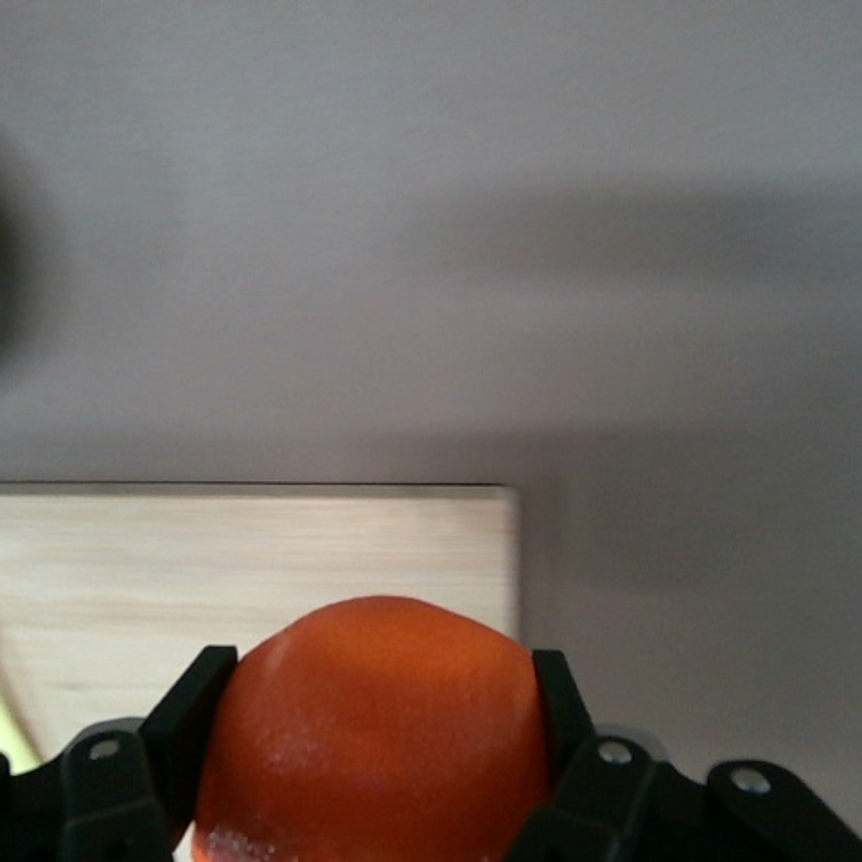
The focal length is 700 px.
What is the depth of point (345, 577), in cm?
31.7
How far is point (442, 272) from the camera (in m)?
0.281
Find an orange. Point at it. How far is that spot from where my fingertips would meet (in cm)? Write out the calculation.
Where the fingertips would meet: pixel (382, 701), depth ≈ 16.4 cm
Orange: pixel (378, 731), depth ≈ 11.0 cm
Forward = object depth − fingertip depth = 11.0 − 16.4 = -5.4 cm
Right of the fingertips ≈ 0.3 cm
Down from the fingertips ≈ -1.6 cm
Total distance = √(forward² + right² + down²) = √((-5.4)² + 0.3² + (-1.6)²) = 5.6 cm
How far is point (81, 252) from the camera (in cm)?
29.1
